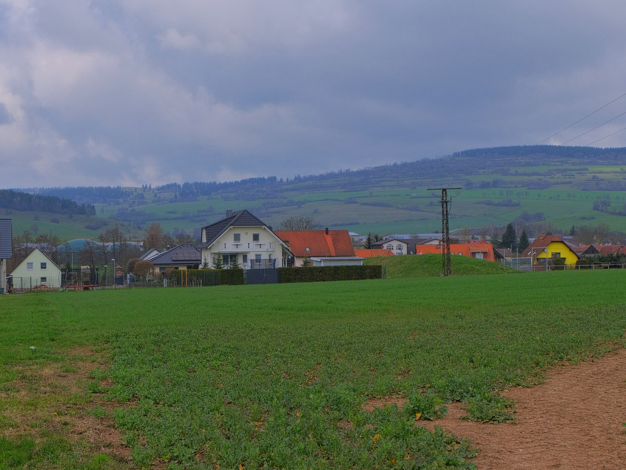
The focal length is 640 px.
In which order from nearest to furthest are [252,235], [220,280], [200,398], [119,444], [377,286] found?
[119,444], [200,398], [377,286], [220,280], [252,235]

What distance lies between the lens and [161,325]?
64.4ft

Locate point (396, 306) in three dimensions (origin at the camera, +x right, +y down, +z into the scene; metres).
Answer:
(3.26, 2.82, 25.12)

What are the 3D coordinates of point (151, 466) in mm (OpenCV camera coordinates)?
(-1736, 2490, 6790)

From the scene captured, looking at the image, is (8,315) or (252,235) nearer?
(8,315)

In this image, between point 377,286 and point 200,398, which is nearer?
point 200,398

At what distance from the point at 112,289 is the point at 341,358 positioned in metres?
49.6

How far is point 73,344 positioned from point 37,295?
111 feet

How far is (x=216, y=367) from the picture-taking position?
39.7 ft

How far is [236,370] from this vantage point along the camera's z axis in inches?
460

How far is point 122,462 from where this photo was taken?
22.7 ft

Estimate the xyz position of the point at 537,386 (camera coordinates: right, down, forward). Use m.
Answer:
(3.38, 2.29, 9.67)

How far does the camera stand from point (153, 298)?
111ft

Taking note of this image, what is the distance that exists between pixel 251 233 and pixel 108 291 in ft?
90.8

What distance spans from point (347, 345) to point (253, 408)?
5819 mm

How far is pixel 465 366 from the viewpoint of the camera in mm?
11127

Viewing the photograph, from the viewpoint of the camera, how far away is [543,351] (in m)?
12.2

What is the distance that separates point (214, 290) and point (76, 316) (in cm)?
1850

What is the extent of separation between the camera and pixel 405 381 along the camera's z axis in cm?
1005

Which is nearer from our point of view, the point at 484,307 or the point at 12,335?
the point at 12,335

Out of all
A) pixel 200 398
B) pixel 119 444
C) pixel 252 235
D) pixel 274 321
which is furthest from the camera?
pixel 252 235

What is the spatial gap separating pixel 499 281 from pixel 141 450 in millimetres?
34563

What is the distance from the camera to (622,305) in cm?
2118
